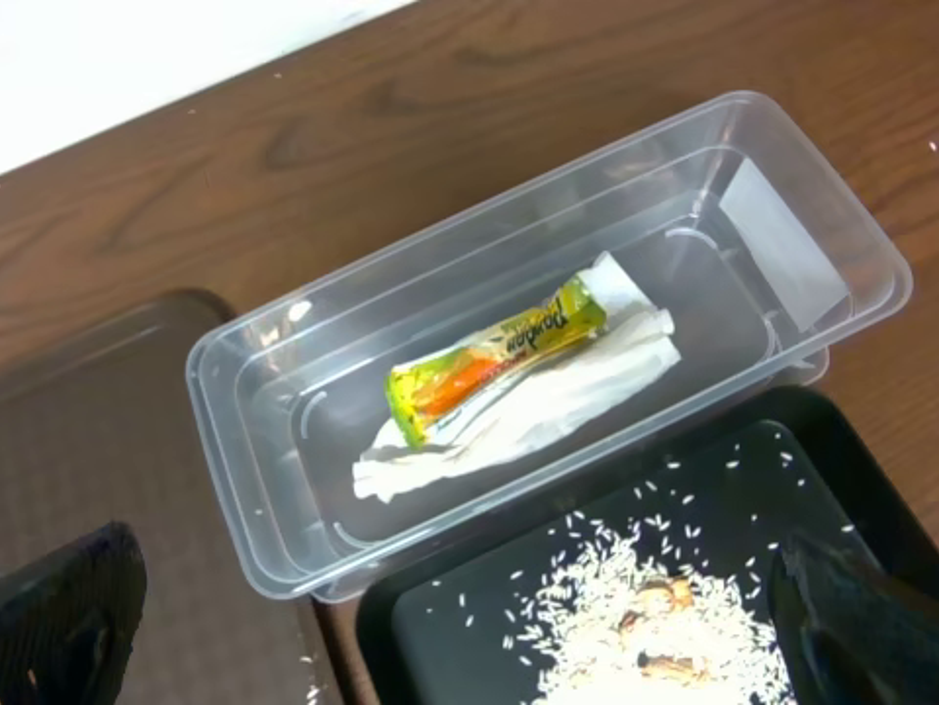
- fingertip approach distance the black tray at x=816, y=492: 21 cm.
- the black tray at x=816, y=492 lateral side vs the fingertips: Right.
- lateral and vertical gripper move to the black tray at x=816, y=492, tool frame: Right 20 cm, then down 14 cm.
